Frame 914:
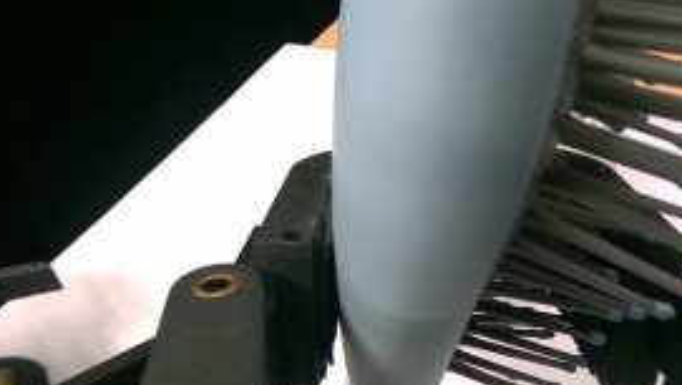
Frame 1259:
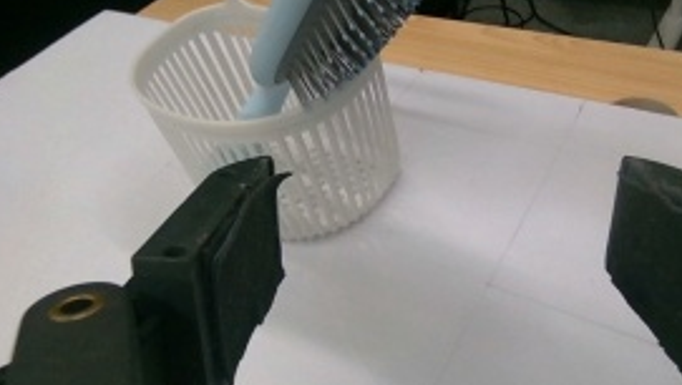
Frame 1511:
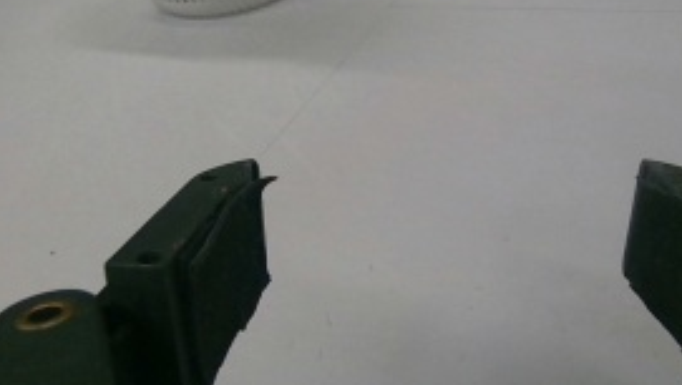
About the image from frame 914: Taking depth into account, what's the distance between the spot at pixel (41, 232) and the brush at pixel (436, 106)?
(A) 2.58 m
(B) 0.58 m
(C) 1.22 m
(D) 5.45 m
C
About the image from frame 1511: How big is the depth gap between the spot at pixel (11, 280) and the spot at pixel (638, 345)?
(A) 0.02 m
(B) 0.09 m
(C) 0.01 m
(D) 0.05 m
B
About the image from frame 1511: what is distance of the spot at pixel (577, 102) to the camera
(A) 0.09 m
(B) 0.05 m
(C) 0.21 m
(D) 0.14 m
C
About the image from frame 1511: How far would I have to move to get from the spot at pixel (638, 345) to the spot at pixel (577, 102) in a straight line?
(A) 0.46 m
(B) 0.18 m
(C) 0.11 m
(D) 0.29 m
C
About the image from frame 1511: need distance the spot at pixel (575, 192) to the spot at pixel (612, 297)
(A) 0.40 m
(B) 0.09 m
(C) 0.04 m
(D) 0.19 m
C
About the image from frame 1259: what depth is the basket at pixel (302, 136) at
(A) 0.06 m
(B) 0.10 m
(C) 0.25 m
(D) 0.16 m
C
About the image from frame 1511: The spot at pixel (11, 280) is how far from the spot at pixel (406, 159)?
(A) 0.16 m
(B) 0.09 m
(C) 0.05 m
A
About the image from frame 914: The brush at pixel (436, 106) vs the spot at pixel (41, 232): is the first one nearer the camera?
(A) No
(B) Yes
B
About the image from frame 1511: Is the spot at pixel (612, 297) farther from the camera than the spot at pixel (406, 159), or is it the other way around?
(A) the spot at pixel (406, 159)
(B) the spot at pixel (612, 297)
A
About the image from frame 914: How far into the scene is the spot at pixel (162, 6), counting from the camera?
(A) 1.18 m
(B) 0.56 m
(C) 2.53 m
A
